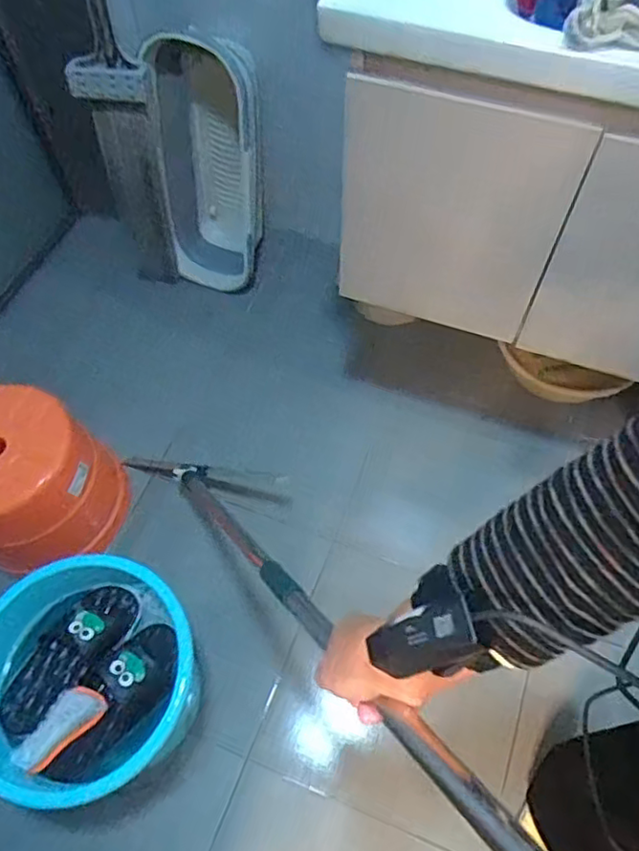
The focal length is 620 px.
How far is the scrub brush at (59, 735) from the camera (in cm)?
85.6
